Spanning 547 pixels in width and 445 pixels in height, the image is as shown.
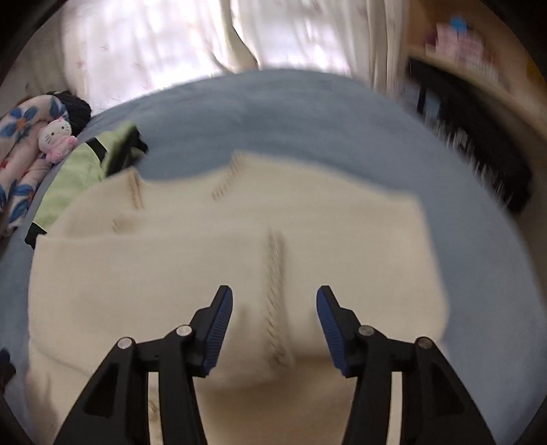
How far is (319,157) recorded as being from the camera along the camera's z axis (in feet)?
1.00

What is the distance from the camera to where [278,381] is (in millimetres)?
131

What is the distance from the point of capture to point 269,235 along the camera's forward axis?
20.2cm

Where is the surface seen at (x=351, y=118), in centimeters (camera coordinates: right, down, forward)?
(17.3, -26.1, 39.4)

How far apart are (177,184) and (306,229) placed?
198mm

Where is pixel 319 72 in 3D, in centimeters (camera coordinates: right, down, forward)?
(19.1, -68.9, 67.2)

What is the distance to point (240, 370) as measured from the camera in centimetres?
13.6

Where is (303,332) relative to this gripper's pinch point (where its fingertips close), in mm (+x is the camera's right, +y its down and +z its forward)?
(22, 40, 24)

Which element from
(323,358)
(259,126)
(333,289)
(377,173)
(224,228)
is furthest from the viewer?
(259,126)

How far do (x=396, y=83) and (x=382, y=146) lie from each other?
0.95 m

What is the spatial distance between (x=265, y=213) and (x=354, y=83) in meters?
0.73

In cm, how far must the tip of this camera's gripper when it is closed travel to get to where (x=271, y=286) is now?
4.4

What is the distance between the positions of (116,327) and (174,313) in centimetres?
7.2

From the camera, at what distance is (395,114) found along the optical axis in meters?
0.42

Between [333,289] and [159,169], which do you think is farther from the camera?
[159,169]

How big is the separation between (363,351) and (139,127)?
25.84 inches

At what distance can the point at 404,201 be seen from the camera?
22.3 cm

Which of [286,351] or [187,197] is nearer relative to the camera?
[286,351]

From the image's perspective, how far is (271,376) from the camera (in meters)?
0.13

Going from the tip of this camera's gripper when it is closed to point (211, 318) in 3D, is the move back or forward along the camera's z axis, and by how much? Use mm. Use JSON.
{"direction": "back", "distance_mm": 42}

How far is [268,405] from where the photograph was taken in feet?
0.39

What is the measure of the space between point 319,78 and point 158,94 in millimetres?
694

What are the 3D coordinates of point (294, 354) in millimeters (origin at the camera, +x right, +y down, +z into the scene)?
(16, 92, 143)

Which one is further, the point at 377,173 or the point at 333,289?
the point at 377,173

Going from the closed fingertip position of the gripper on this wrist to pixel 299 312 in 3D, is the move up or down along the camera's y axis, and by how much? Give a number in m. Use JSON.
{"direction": "down", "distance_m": 0.026}

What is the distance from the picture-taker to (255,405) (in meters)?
0.12

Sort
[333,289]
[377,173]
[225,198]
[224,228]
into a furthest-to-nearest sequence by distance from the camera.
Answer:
[377,173], [225,198], [224,228], [333,289]
